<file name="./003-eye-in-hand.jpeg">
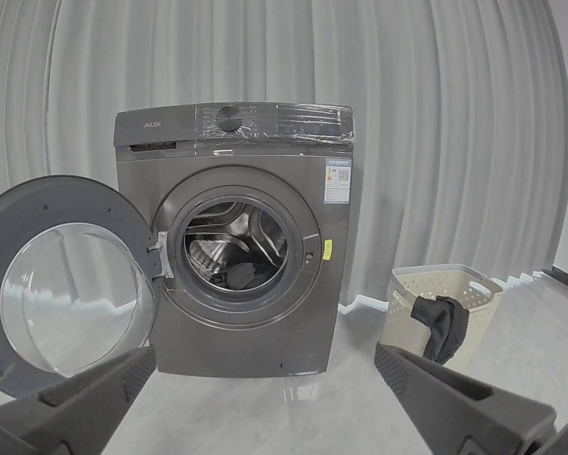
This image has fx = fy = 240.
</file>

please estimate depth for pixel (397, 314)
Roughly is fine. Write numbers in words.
Seventy-one centimetres
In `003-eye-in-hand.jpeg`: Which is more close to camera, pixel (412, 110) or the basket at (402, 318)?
The basket at (402, 318)
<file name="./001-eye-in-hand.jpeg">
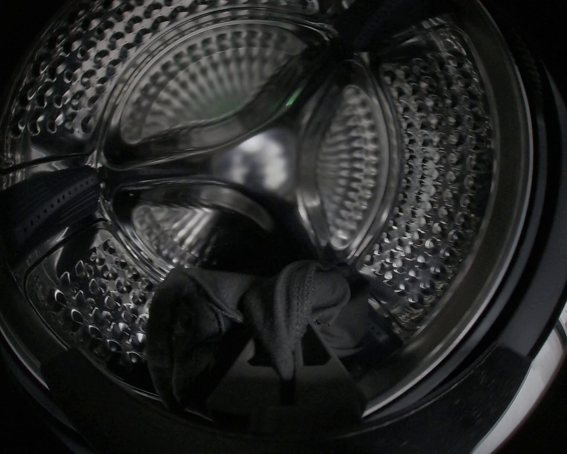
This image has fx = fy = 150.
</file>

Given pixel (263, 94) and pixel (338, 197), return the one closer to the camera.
Pixel (263, 94)
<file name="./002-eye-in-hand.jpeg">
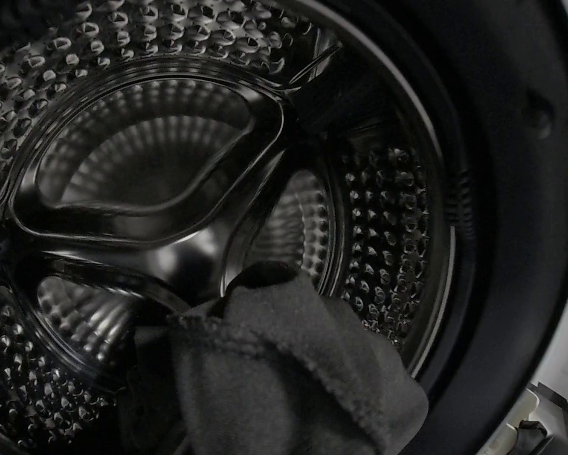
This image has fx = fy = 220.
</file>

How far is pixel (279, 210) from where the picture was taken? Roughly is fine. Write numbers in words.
Thirty-three centimetres
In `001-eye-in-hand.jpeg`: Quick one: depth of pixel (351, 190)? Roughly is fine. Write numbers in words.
Twenty-five centimetres
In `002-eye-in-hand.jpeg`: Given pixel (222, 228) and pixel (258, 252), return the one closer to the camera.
Pixel (222, 228)
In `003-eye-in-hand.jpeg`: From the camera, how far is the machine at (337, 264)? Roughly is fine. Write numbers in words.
Sixty-two centimetres
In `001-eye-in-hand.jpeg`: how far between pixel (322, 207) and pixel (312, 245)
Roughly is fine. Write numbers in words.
Six centimetres
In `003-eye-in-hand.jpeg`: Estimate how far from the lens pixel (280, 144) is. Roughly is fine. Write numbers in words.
Fifty-two centimetres
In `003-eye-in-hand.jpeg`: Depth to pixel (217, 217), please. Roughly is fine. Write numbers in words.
Eighty-four centimetres
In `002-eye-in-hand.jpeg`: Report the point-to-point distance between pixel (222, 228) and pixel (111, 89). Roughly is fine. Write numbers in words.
Twenty-four centimetres
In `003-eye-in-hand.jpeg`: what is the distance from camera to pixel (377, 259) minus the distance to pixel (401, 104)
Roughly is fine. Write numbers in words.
Twenty-two centimetres
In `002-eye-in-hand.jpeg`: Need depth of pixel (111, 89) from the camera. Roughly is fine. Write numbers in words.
Twenty-one centimetres
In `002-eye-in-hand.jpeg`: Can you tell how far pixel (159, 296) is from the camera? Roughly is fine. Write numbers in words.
Twenty-three centimetres
